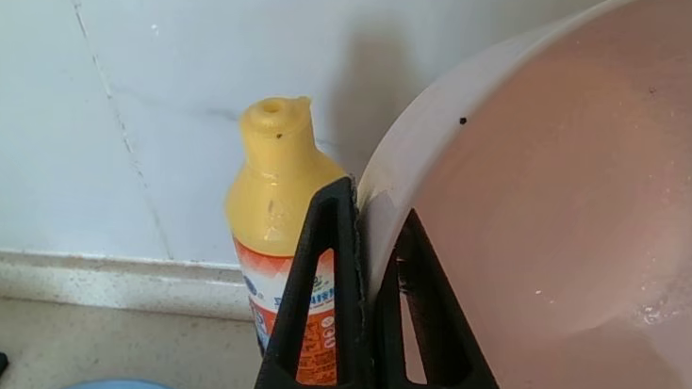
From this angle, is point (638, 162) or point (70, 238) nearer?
point (638, 162)

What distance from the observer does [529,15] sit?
323 millimetres

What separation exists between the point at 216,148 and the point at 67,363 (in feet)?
0.728

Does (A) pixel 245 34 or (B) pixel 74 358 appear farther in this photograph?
(B) pixel 74 358

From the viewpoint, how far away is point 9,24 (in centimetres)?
35.9

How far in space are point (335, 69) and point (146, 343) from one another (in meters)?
0.270

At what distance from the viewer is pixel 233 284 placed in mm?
461

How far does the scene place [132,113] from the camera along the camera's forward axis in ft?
1.268

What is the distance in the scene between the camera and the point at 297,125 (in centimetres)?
23.5

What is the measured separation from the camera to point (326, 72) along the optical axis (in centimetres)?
35.4

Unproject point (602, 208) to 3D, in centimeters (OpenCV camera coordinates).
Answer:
(7.6, 0.5, 18.9)

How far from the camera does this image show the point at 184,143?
0.396 metres

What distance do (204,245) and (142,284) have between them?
0.069 meters

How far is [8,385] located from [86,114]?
228mm

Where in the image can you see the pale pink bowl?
(642, 258)

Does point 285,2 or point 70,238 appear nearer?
point 285,2

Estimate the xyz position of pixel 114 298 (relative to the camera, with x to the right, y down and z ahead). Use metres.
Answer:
(-0.193, 0.086, 0.493)

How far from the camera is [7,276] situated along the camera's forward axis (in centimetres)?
49.8
